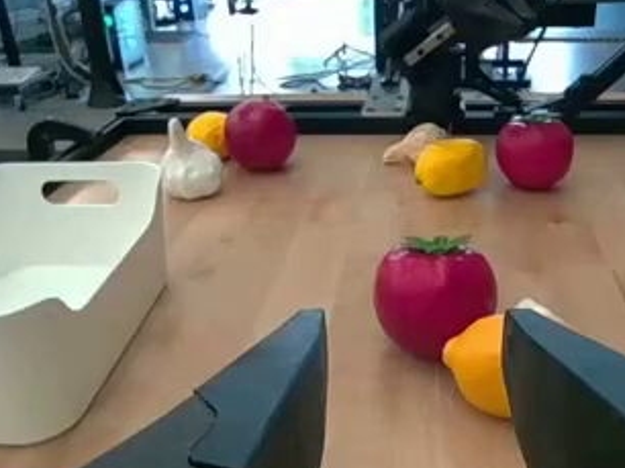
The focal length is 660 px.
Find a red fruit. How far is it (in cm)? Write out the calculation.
Location: (436, 281)
Opposite edges: (387, 331), (473, 252)
Size in the image = sqrt((473 - 387)**2 + (331 - 252)**2) = 117 px
Actual size ~ 6.4 cm
Distance = focal length * actual size / size in the image = 660 * 6.4 / 117 = 36.1 cm
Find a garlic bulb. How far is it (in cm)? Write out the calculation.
Location: (190, 164)
Opposite edges: (162, 159), (219, 159)
Size in the image = 219 - 162 = 57 px
Actual size ~ 5.1 cm
Distance = focal length * actual size / size in the image = 660 * 5.1 / 57 = 59.1 cm
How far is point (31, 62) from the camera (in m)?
4.675
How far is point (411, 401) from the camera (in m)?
0.353
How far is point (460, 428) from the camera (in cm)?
33.2
